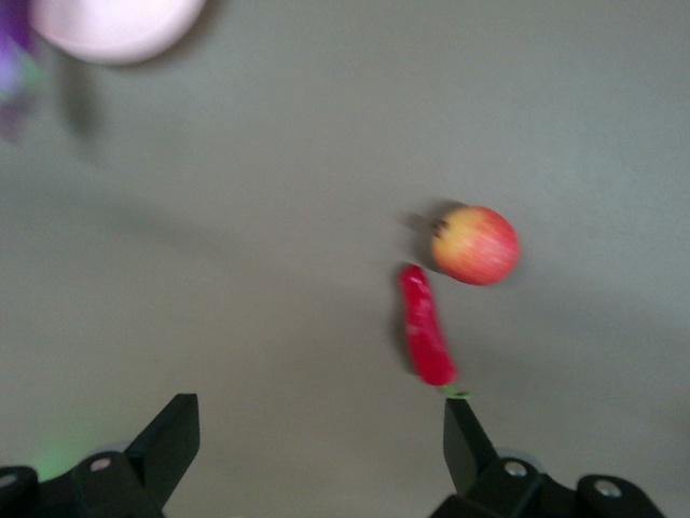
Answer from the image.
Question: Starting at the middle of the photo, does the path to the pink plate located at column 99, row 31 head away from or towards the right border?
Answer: away from

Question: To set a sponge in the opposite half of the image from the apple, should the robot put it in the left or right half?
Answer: left

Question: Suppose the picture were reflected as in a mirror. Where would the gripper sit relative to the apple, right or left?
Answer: right

